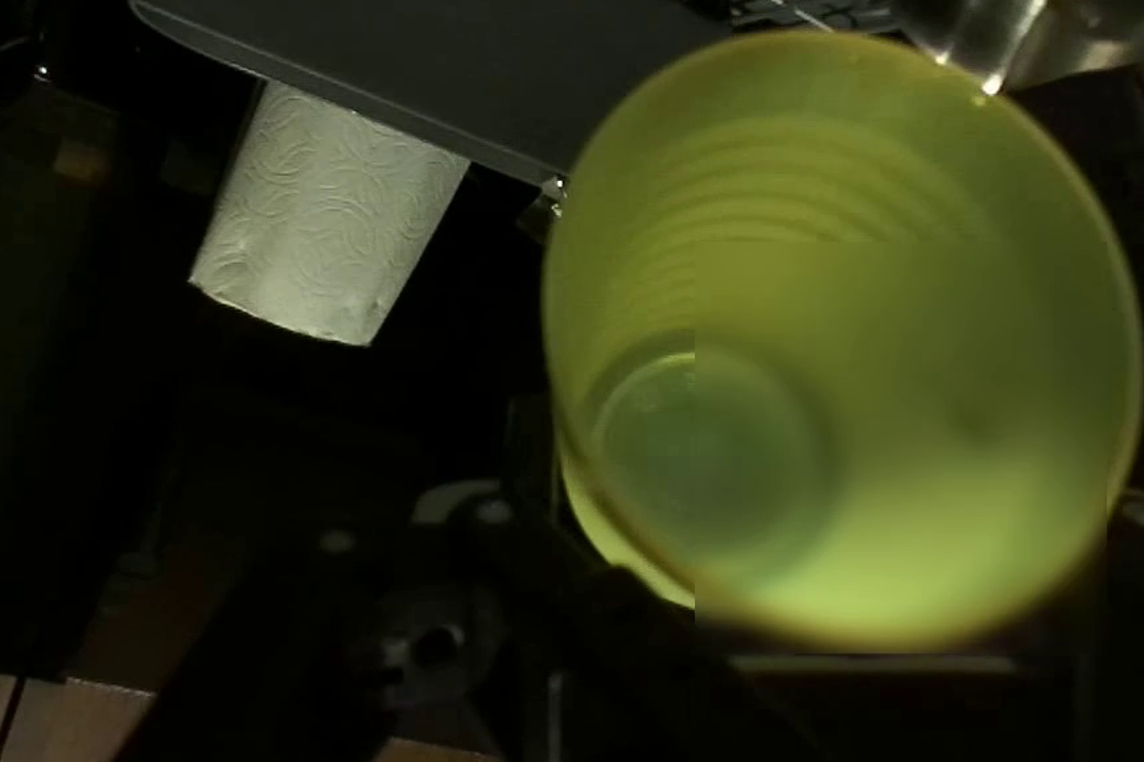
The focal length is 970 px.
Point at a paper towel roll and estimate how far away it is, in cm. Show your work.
Pixel: (325, 221)
Endpoints: (225, 182), (418, 261)
Size in pixels = sqrt((418 - 225)^2 + (261 - 182)^2) = 209 px
True size: about 13.1 cm
Distance from the camera = focal length * true size / size in pixels = 970 * 13.1 / 209 = 60.8 cm
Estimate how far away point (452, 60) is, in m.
0.442
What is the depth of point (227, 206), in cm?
61.1
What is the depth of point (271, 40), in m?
0.410
